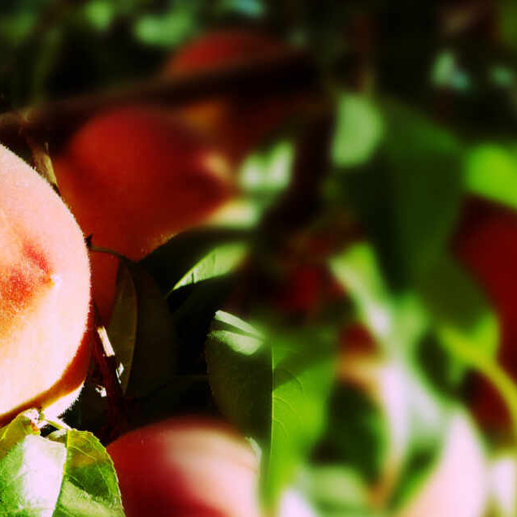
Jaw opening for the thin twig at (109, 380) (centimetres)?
0.3 centimetres.
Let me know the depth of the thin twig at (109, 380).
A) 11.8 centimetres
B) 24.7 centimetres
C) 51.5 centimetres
B
